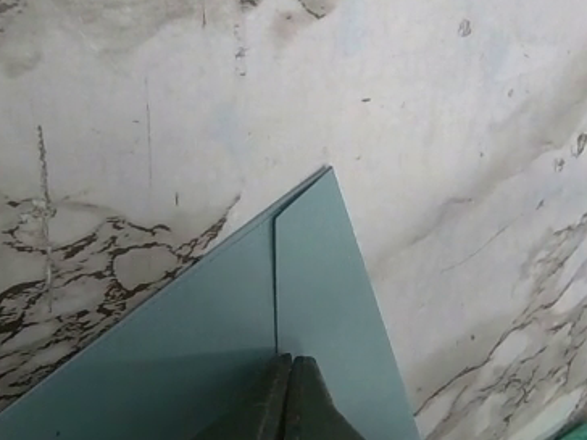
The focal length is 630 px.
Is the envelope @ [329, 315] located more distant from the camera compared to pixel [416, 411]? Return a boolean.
False
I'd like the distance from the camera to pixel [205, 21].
Roughly 115 mm.
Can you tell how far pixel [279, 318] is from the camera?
Roughly 145 mm.
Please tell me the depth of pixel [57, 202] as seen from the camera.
Roughly 108 mm.
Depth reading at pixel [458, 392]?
Roughly 207 mm.
